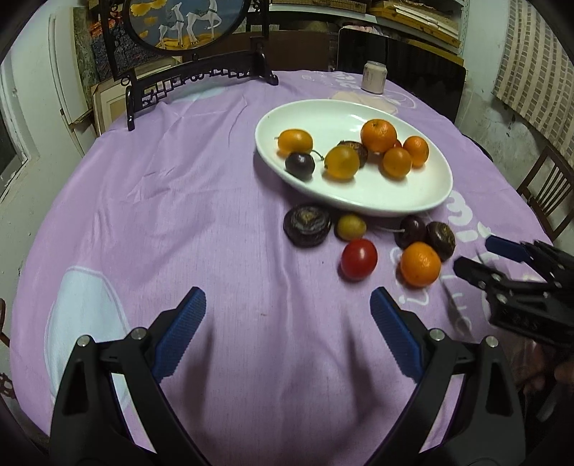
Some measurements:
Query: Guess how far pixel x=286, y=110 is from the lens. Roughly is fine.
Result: Maybe 29 cm.
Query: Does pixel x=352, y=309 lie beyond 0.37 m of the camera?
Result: No
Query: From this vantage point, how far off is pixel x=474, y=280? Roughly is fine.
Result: Somewhere near 12 cm.
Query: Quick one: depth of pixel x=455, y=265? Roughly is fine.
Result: Its depth is about 14 cm.
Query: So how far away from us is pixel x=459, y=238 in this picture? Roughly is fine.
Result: That's 19 cm.
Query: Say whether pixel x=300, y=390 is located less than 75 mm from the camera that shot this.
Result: No
